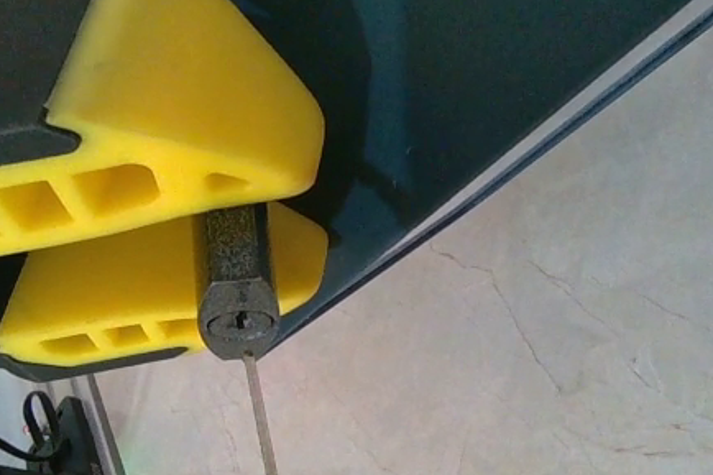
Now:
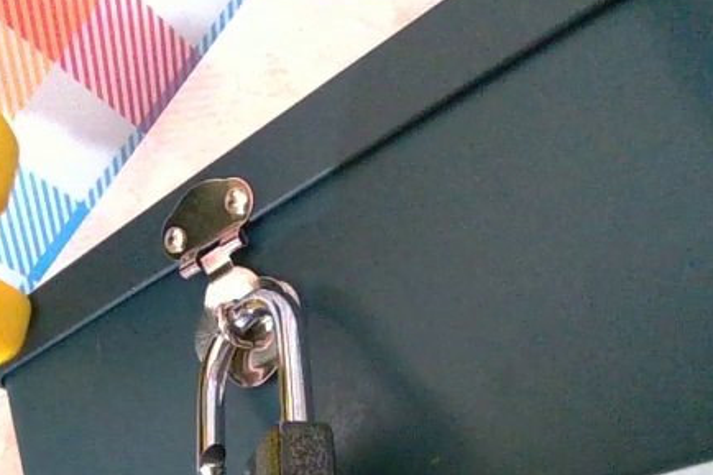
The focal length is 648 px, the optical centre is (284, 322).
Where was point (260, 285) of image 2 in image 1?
hidden
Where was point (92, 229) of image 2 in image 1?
hidden
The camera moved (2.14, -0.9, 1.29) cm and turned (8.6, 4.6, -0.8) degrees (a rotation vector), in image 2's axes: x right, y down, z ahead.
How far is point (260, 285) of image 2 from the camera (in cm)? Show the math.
Match in image 1: hidden, so can't triangulate
Estimated depth ≈ 10.7 cm
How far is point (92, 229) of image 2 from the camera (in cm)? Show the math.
Match in image 1: hidden, so can't triangulate
Estimated depth ≈ 52.1 cm
